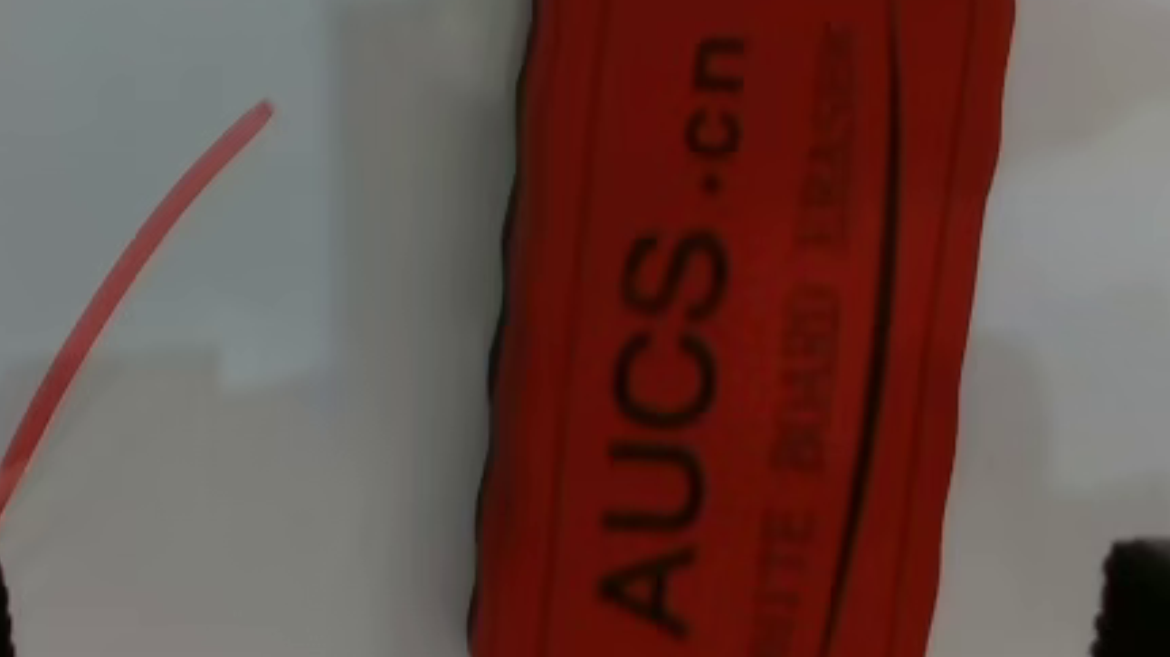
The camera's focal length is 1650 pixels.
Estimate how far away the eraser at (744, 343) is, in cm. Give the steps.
Actual size ≈ 5.7 cm
Endpoints: (502, 318), (958, 366)
Apparent size = √((958 − 502)² + (366 − 318)²) = 459 px
Depth = focal length × actual size / apparent size = 1650 × 5.7 / 459 = 20.5 cm
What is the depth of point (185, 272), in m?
0.214
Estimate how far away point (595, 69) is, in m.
0.195
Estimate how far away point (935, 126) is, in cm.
20.0
